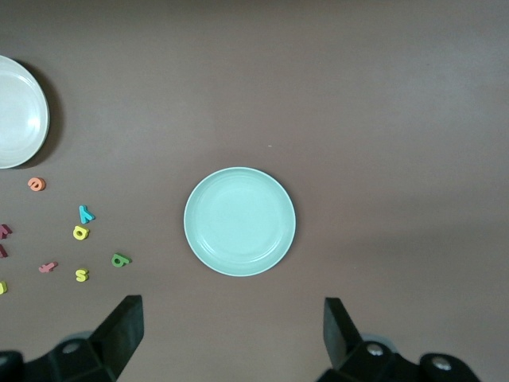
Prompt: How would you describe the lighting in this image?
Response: Soft and somewhat dim

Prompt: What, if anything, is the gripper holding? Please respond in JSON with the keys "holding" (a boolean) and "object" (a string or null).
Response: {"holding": false, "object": null}

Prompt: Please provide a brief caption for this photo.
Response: Plates and colourful letters on a grey-brown surface

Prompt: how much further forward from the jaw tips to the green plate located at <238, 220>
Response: about 0.402 m

